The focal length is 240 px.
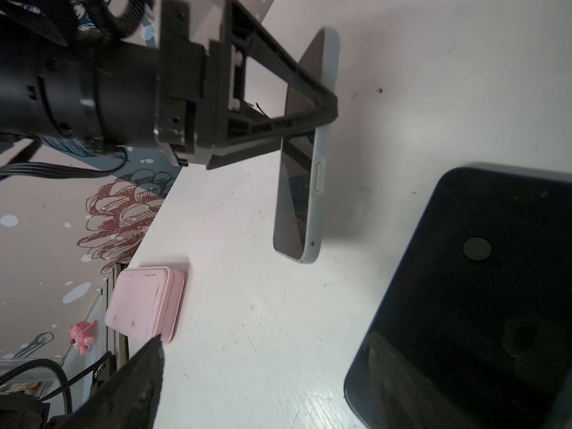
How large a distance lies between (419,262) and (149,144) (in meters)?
0.170

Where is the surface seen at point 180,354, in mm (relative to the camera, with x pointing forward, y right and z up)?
(275, -125, -153)

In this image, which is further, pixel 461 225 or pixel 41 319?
pixel 41 319

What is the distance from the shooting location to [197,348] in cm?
25.8

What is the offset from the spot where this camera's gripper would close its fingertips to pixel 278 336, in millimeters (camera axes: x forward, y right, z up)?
(104, 1, -44)

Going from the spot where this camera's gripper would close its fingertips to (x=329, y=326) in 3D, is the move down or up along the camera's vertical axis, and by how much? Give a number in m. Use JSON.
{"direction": "down", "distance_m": 0.025}

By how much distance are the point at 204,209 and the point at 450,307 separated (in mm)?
302

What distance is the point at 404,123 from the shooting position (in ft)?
0.625

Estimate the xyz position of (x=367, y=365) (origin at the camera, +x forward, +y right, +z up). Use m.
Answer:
(0.147, 0.047, -0.082)

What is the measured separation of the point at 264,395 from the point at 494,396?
0.476ft

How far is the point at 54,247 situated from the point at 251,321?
50.2 cm

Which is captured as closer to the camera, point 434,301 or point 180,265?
point 434,301

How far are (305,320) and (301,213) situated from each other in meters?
0.082

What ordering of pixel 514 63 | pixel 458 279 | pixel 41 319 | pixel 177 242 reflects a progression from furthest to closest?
pixel 41 319 → pixel 177 242 → pixel 514 63 → pixel 458 279

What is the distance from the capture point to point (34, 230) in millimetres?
427

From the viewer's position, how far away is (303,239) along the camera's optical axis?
15.5cm

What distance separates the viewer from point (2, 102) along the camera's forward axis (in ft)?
0.343

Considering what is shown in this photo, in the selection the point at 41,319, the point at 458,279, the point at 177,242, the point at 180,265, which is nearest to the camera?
the point at 458,279

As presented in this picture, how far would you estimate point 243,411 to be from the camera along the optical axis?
197mm

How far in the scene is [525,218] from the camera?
0.124 metres

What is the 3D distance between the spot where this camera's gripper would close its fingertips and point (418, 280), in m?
0.096

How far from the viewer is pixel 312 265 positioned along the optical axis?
0.201 metres

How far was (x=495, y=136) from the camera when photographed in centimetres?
15.1

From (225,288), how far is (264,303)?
0.205 feet

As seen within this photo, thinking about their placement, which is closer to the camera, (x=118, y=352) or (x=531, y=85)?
(x=531, y=85)

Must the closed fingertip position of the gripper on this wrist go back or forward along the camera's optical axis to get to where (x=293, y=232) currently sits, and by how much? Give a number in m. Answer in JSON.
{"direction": "forward", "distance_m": 0.071}

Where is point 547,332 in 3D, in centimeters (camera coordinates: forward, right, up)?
(11.0, 10.7, -4.6)
